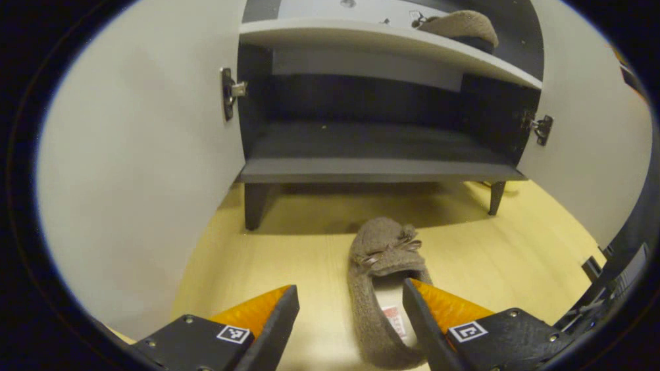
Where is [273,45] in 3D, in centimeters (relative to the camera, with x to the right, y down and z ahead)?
(-8.3, -22.0, 22.5)

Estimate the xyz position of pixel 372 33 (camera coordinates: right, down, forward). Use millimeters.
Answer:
(39, -168, 151)

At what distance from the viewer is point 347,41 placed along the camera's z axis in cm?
20.3

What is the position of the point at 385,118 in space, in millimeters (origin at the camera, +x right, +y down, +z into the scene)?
(113, -155, 399)

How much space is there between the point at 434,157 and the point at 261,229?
10.24 inches

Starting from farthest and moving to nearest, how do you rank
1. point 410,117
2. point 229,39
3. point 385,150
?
point 410,117, point 385,150, point 229,39

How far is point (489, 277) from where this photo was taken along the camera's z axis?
0.618 feet

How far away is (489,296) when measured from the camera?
0.538 feet

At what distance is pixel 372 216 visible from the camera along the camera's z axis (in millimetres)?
300

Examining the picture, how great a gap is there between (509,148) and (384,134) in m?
0.228

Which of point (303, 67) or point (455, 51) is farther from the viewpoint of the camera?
point (303, 67)

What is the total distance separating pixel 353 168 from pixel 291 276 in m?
0.153

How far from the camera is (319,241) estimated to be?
0.261 meters

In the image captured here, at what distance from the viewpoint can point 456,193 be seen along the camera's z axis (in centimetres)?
35.1

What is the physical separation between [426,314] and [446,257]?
172 millimetres

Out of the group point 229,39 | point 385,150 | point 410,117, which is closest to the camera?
point 229,39

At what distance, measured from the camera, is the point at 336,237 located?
267mm

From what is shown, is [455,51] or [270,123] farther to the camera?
[270,123]

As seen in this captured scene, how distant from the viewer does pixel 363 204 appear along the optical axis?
1.069 ft

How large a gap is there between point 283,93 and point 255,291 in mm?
360

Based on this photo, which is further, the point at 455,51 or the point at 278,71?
the point at 278,71

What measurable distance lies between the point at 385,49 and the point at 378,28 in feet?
0.376

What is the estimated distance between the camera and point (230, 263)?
0.222 meters
